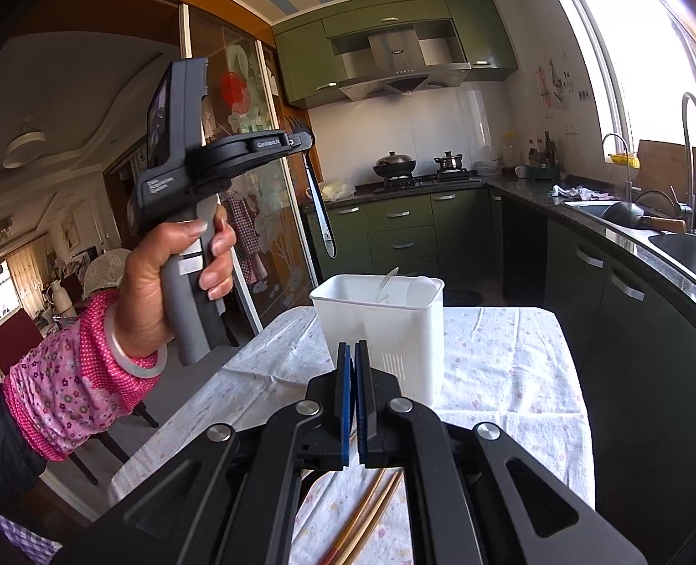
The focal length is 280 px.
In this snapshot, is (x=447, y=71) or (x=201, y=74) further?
(x=447, y=71)

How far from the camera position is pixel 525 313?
0.441 m

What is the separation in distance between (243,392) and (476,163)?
233.8cm

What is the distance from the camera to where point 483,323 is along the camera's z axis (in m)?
0.453

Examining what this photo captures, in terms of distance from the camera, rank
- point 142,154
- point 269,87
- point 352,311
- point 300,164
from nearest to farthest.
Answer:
point 352,311 < point 269,87 < point 300,164 < point 142,154

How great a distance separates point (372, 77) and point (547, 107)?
121.8 cm

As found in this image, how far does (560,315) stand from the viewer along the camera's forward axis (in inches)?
30.90

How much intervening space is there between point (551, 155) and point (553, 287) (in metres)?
1.093

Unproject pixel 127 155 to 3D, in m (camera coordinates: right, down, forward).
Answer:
(-3.072, -1.781, 2.721)

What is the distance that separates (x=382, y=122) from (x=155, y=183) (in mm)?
2355

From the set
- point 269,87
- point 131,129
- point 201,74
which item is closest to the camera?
point 201,74

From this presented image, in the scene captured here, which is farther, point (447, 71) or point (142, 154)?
point (142, 154)

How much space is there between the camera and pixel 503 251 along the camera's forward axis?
1501mm

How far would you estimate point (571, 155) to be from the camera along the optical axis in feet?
3.844

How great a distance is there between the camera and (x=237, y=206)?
129.0 centimetres

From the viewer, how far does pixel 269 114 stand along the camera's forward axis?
5.232 feet

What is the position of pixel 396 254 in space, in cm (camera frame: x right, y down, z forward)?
(34.2, -20.0, 196.9)

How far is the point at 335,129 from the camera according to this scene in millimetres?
2166

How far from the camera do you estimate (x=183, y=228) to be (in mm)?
156

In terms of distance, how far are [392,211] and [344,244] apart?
422mm

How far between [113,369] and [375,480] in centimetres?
26.8

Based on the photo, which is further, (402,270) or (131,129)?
(131,129)

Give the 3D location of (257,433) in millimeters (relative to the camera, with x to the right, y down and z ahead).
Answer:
(-27, 45, 72)
